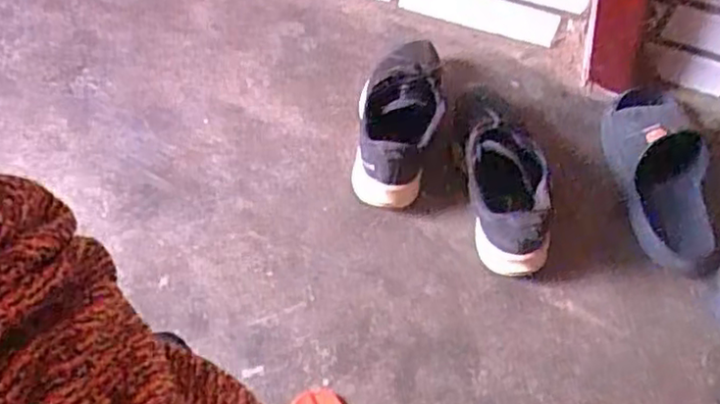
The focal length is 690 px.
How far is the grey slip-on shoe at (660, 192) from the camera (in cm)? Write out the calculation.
Edges: (633, 89), (702, 274)
Physical span parallel to the image plane: about 25.5 cm
Span in pixels = sqrt((702 - 633)^2 + (274 - 89)^2) = 197 px
Depth = focal length * physical span / span in pixels = 690 * 25.5 / 197 = 89.3 cm
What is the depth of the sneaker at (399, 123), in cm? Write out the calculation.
Edges: (423, 39), (369, 205)
Physical span parallel to the image plane: about 22.5 cm
Span in pixels = sqrt((423 - 369)^2 + (205 - 39)^2) = 175 px
Depth = focal length * physical span / span in pixels = 690 * 22.5 / 175 = 88.7 cm
